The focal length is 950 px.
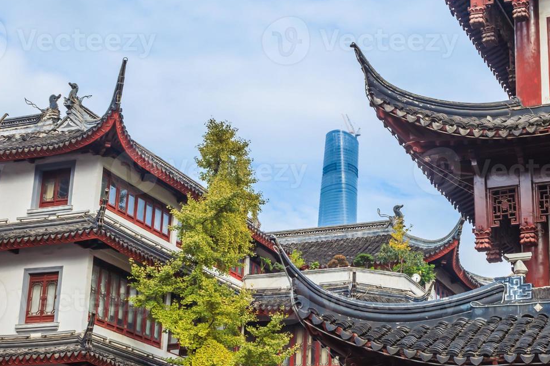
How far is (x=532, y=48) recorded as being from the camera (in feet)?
51.5

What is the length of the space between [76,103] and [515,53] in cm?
1929

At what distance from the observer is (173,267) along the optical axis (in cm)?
2439

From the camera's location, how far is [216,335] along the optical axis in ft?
79.2

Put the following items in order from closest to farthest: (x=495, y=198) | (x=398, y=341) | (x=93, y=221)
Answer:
(x=398, y=341) < (x=495, y=198) < (x=93, y=221)

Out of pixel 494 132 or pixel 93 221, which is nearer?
pixel 494 132

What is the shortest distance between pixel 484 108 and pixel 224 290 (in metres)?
11.1

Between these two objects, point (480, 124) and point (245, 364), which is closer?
point (480, 124)

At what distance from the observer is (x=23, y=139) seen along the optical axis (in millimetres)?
31802

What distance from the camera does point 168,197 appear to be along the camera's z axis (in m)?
33.5

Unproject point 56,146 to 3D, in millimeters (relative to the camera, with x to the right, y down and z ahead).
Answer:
(-6714, -1135, 29701)

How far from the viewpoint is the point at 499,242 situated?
50.1 feet

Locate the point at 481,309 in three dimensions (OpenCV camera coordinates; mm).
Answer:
(2884, 1768, 13191)

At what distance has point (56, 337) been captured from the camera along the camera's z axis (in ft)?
91.4

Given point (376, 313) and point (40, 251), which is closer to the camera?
point (376, 313)

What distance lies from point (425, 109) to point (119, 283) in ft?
58.1

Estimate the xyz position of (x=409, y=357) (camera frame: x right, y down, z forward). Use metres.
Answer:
(1.70, 2.20, 11.93)

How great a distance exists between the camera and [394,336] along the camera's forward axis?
41.1ft

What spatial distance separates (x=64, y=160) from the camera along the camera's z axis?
99.8 feet

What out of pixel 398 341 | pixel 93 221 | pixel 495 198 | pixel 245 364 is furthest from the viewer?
pixel 93 221

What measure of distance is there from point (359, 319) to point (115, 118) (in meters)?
17.4

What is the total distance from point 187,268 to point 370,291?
384 inches

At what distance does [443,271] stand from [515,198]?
23844 mm
